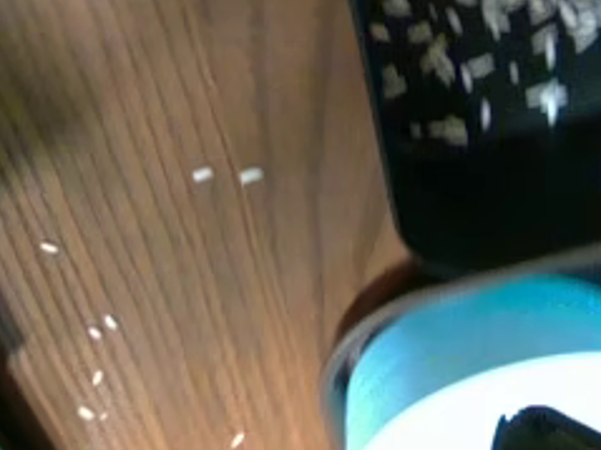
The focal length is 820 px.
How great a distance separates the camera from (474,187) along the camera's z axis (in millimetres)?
244

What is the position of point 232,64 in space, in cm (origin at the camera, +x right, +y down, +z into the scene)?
(-1.8, -4.3, 22.0)

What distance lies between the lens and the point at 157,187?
24.3 cm

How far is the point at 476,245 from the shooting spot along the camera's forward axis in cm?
22.9

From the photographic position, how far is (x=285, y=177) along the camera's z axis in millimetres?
249

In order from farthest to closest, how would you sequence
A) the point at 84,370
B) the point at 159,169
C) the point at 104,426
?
the point at 104,426 > the point at 84,370 > the point at 159,169

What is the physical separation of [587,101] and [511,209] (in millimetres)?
39

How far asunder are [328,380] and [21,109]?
14.3 cm

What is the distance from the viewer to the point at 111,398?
0.304m

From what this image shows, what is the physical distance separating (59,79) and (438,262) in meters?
0.109

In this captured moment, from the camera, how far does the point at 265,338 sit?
0.970ft

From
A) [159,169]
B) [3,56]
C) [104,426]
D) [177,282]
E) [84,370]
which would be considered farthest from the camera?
[104,426]

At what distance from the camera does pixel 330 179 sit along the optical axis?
0.829 feet

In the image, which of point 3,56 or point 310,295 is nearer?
point 3,56

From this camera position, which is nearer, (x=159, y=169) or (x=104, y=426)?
(x=159, y=169)

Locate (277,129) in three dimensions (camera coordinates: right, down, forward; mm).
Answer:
(-7, -27, 237)

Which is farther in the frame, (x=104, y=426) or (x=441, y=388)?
(x=104, y=426)

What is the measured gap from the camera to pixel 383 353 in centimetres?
28.1

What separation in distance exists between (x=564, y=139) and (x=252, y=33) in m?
0.094

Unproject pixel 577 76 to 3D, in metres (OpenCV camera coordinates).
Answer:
(0.073, -0.041, 0.242)

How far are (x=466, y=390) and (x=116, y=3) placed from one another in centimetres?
14.6

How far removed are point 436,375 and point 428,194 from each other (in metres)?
0.055

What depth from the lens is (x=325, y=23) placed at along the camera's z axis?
21.8cm
